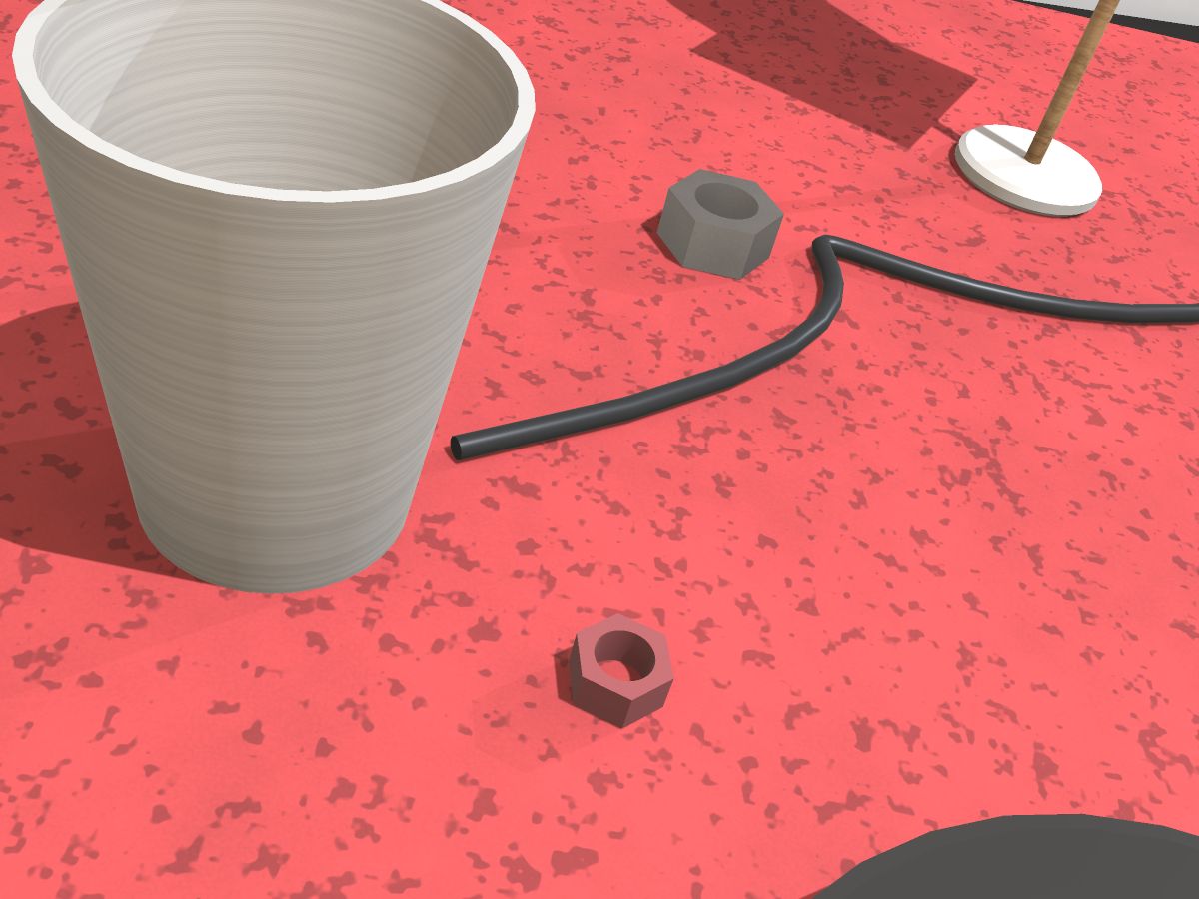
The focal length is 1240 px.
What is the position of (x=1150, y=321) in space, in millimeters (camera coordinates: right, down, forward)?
(183, -43, 411)

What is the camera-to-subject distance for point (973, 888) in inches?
8.64

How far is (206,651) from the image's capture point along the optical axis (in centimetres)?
24.9

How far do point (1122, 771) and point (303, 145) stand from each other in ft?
0.732

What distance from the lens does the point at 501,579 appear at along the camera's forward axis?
0.910 ft

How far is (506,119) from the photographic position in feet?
0.749

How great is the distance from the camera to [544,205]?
0.395 m

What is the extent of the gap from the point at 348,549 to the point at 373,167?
0.081 m

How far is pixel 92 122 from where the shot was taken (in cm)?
22.9

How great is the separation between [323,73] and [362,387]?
0.248ft

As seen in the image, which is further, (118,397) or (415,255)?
(118,397)

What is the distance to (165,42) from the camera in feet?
0.782

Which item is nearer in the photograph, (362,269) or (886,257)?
(362,269)

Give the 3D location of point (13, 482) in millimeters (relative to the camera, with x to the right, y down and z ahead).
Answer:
(-128, 7, 271)

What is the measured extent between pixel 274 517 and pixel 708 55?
0.330 meters

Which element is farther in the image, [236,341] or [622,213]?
[622,213]

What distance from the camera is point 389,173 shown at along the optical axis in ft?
0.863
